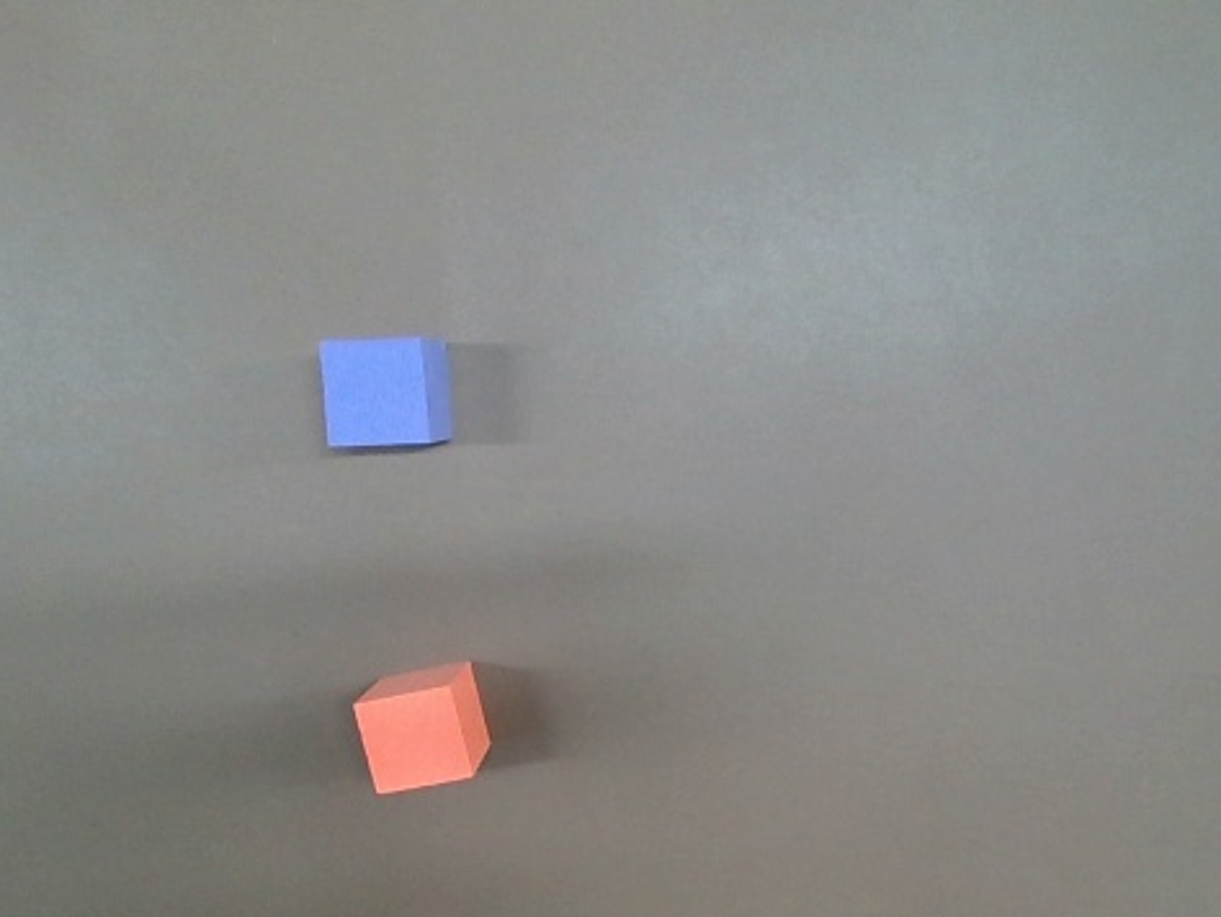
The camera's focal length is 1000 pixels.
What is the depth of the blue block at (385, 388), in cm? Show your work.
True span ≈ 6.0 cm
Edges: (384, 339), (388, 445)
Span in the image = √((388 - 384)² + (445 - 339)²) = 106 px
Depth = focal length · true span / span in the image = 1000 · 6.0 / 106 = 56.6 cm
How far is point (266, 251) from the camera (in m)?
0.61
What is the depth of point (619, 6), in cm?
58.2
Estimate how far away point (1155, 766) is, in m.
0.67
